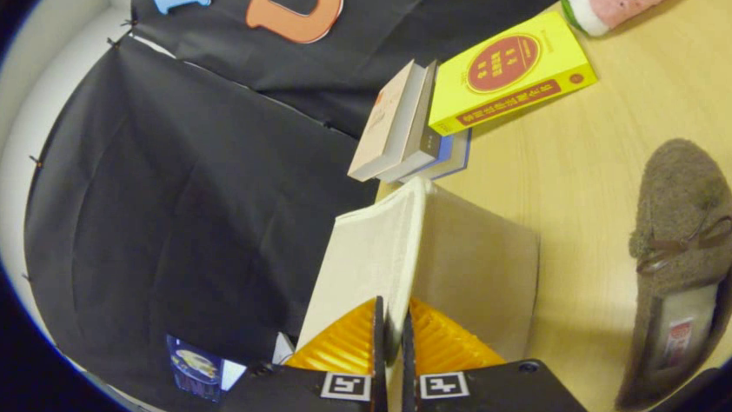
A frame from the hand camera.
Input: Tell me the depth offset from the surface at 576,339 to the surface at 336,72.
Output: 65 centimeters
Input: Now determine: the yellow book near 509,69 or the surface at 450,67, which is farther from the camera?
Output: the surface at 450,67
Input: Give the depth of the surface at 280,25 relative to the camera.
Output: 68 centimeters
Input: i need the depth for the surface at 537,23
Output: 29 centimeters
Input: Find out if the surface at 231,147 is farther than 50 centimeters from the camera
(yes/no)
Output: yes
